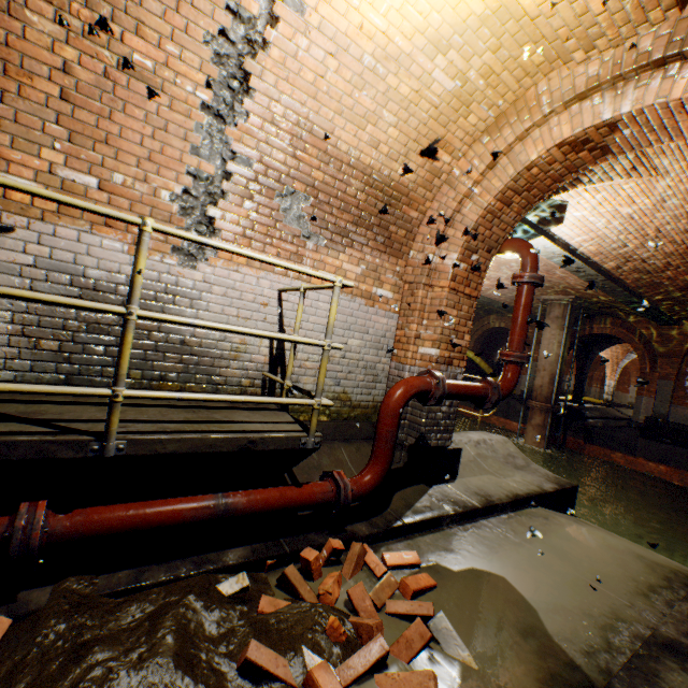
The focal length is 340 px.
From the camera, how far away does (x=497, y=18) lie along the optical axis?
3.05 m

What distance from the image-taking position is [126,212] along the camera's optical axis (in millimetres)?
3000

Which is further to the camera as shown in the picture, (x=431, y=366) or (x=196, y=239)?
(x=431, y=366)

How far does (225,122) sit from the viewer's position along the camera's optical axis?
125 inches

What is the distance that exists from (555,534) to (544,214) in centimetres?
530

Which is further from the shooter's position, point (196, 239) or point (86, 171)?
point (86, 171)

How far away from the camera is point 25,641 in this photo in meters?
1.63

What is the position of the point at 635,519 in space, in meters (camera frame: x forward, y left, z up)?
(12.23, -10.38, -6.25)

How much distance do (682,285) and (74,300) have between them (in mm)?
13074

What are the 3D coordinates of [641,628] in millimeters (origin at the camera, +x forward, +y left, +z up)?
(2604, -2250, -2152)

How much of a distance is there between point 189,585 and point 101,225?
112 inches

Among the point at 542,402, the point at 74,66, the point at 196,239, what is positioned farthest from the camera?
the point at 542,402

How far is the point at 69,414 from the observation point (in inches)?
86.9

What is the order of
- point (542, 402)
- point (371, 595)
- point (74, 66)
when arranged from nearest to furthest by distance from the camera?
point (371, 595) < point (74, 66) < point (542, 402)

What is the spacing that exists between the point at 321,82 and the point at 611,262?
821 centimetres

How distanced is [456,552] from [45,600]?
3.03 m

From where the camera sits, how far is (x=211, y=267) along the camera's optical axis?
3453 mm

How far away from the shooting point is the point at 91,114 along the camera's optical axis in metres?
2.74

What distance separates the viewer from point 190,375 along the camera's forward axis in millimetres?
3469

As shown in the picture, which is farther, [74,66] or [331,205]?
[331,205]

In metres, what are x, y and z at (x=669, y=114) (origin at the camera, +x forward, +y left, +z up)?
(2.99, -2.82, 1.99)

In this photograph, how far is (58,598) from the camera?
1.83m

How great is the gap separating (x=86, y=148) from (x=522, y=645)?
483 cm
